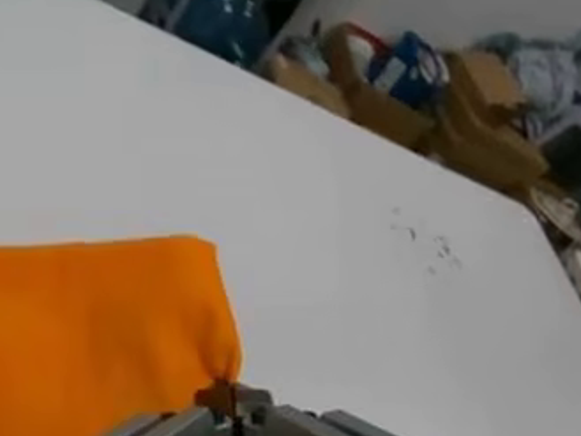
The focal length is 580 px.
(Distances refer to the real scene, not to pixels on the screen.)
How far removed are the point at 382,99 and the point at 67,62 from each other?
1847 millimetres

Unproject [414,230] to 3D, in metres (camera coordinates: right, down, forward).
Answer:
(0.128, 0.014, 0.643)

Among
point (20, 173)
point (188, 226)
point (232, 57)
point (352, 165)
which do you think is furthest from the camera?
point (232, 57)

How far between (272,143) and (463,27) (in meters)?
2.132

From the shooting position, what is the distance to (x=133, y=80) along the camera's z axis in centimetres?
47.8

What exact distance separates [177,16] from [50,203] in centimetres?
148.6

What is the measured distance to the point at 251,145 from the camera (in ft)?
1.759

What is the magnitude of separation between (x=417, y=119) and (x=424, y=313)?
1786mm

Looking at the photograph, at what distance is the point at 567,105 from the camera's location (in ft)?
8.247

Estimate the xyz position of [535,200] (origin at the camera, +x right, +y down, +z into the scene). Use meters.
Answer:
(0.957, -0.063, 2.470)

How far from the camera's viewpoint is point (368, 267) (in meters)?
0.545

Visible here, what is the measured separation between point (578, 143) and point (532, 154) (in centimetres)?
41.5

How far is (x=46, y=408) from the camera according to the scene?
255 millimetres

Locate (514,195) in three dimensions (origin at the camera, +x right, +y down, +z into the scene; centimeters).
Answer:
(86.9, -8.4, 244.8)

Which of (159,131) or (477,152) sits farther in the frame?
(477,152)

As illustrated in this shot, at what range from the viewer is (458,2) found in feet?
7.739

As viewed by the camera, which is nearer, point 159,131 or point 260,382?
point 260,382

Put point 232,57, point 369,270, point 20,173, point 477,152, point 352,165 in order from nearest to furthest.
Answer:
1. point 20,173
2. point 369,270
3. point 352,165
4. point 232,57
5. point 477,152

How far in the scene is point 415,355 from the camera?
512 millimetres

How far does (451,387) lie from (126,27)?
0.428m

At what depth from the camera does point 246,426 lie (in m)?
0.217

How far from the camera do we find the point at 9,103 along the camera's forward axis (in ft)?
1.231

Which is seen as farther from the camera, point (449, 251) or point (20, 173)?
point (449, 251)
